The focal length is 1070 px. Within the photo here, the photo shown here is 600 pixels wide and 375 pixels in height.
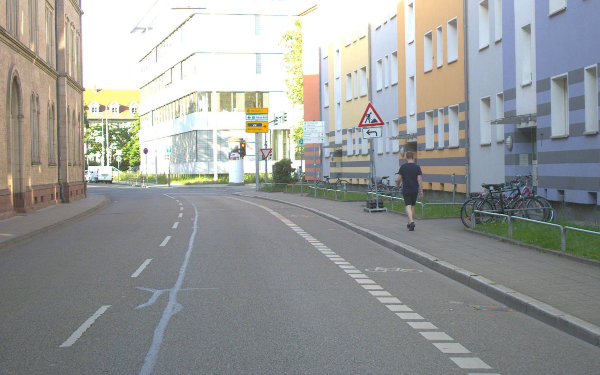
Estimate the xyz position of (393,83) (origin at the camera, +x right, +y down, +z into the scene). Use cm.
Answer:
(414, -432, 4626)

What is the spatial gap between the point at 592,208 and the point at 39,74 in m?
24.0

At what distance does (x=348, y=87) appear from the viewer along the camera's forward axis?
56.6 m

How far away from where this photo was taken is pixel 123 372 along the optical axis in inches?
323

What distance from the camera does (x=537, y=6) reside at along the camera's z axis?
26.2 meters

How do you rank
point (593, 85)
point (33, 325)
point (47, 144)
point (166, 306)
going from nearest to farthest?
point (33, 325)
point (166, 306)
point (593, 85)
point (47, 144)

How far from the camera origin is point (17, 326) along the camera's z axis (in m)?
11.1

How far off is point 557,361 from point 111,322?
461 cm

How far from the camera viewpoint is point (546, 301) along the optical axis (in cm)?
1201

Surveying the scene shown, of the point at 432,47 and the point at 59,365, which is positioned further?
the point at 432,47

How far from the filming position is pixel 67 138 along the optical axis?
4916 cm

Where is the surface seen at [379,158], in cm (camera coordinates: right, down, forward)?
(375, -116, 4928)

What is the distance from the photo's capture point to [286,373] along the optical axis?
824 cm

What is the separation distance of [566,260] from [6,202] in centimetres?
2088

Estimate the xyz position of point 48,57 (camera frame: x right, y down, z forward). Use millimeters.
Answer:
(-9829, -4949, 42215)

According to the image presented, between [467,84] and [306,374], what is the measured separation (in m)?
27.0

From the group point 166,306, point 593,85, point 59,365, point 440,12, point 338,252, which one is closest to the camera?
point 59,365

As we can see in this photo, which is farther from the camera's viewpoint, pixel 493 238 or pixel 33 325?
pixel 493 238

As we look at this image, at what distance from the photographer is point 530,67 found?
88.8ft

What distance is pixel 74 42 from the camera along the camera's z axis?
163 feet

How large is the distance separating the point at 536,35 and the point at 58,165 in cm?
2485

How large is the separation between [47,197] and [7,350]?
32724 mm

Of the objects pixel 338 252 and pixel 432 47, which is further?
pixel 432 47
